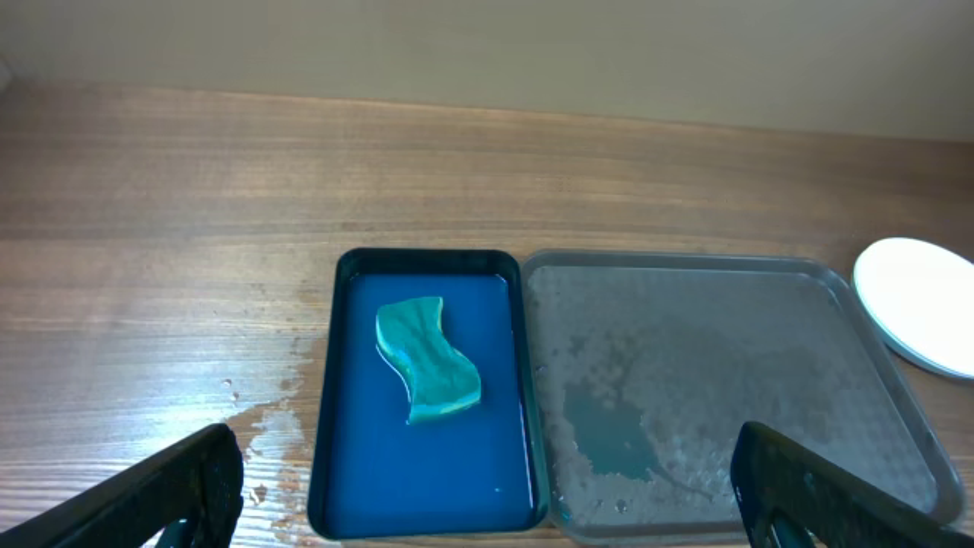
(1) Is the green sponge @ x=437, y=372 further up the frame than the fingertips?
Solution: Yes.
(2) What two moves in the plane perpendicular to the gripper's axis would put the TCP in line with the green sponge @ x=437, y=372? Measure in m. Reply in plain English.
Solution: Aligning the claw with the green sponge @ x=437, y=372 in gripper coordinates takes 0.045 meters to the left and 0.205 meters down.
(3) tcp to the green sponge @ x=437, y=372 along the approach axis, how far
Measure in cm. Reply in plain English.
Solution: The green sponge @ x=437, y=372 lies ahead of the gripper tips, along the gripper axis, by 29.4 centimeters.
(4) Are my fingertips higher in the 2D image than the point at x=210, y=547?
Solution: Yes.
